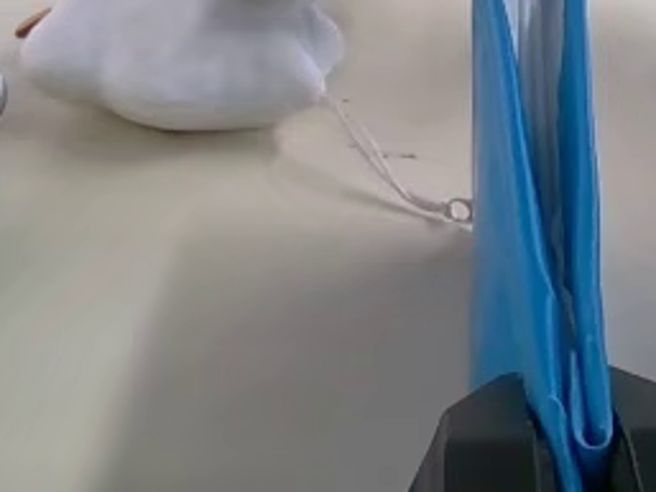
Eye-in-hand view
the point at (305, 314) distance to camera = 22.8 cm
the point at (31, 169) depth from viewpoint = 28.6 cm
depth of the point at (11, 174) = 28.5 cm
farther from camera (the point at (167, 398) vs the point at (164, 217)) = the point at (164, 217)
shallower of the point at (330, 345) and the point at (121, 172) = the point at (330, 345)
